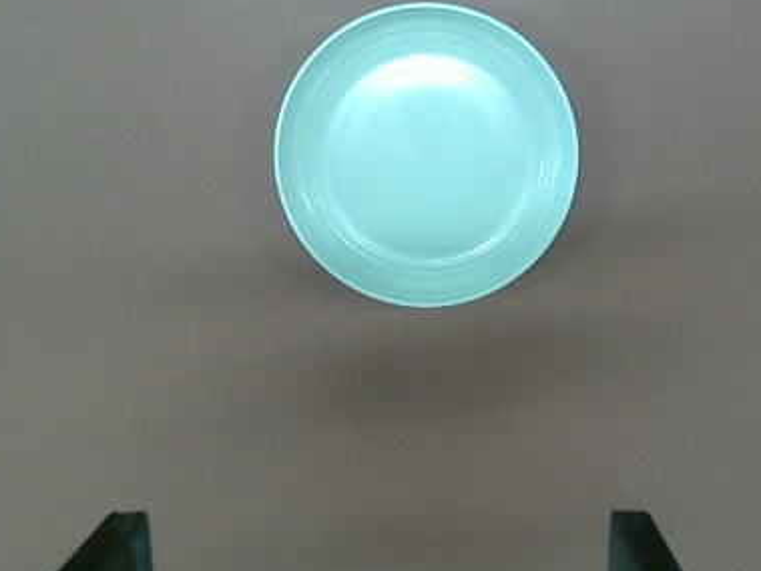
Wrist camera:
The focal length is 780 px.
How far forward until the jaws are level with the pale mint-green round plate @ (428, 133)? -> 0.365 m
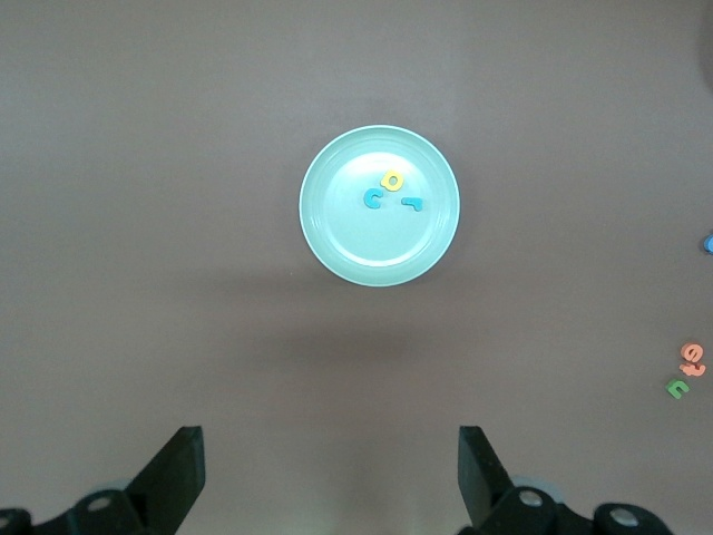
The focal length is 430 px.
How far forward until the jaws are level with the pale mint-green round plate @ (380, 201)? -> 0.395 m
